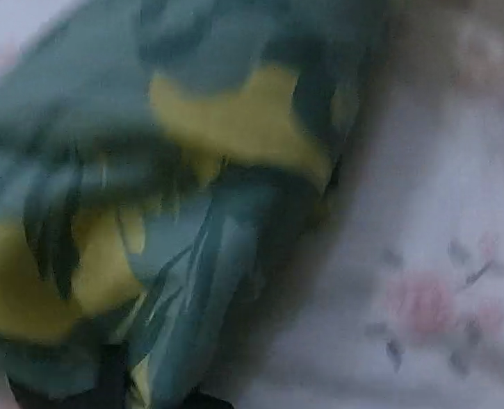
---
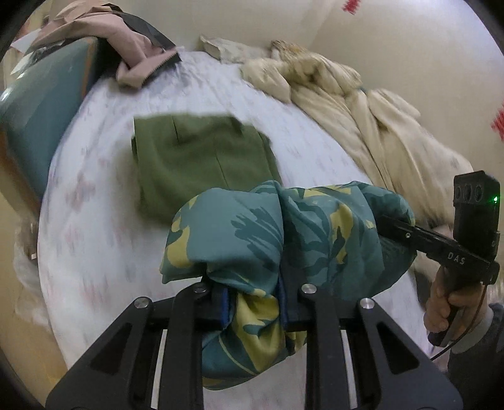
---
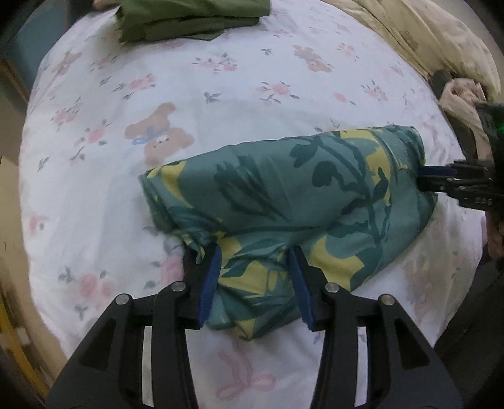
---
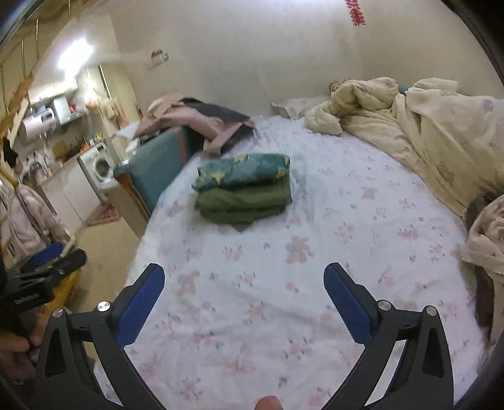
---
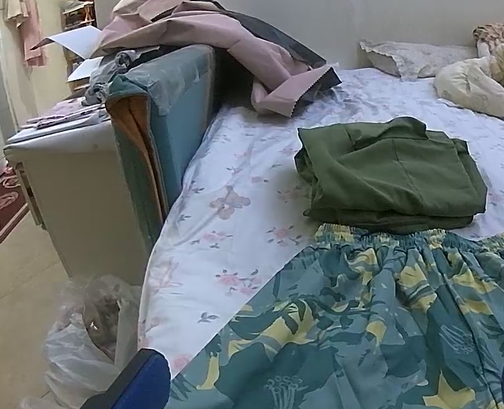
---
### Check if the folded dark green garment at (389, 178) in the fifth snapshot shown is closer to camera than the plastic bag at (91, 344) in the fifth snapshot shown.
yes

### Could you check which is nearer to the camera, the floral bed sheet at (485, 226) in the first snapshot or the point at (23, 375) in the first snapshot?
the point at (23, 375) in the first snapshot

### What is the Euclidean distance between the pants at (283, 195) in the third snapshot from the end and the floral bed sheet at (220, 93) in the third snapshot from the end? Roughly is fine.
5 in

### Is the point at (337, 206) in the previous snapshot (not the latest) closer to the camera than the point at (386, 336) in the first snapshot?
no

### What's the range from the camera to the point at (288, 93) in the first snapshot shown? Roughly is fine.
4 in

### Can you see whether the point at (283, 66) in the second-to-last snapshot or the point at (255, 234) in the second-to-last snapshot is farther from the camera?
the point at (283, 66) in the second-to-last snapshot

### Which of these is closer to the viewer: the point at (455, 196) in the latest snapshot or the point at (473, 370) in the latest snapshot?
the point at (473, 370) in the latest snapshot

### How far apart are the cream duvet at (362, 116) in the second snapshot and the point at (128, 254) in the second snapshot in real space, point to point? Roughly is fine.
36 in

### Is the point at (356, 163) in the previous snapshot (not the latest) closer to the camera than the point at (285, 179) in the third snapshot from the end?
no

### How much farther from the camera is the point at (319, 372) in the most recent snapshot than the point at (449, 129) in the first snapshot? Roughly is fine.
6 in

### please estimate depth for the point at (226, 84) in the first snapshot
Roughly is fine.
4 in

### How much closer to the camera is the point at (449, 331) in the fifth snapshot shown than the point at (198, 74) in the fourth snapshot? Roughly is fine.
40 in

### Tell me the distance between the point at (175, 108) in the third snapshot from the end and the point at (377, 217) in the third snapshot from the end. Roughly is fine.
8 in

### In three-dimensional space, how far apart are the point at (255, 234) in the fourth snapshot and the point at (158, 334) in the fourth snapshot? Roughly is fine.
13 in

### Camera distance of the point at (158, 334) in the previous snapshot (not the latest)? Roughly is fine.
12 in

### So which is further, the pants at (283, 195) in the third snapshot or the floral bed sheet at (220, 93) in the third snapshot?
the floral bed sheet

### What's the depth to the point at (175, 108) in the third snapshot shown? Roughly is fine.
6 in

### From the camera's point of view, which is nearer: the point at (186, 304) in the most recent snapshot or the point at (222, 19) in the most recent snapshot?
the point at (186, 304) in the most recent snapshot

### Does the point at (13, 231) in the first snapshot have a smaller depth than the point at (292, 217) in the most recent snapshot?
yes

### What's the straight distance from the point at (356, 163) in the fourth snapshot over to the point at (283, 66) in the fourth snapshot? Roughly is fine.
49 in

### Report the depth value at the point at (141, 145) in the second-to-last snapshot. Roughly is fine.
35 in

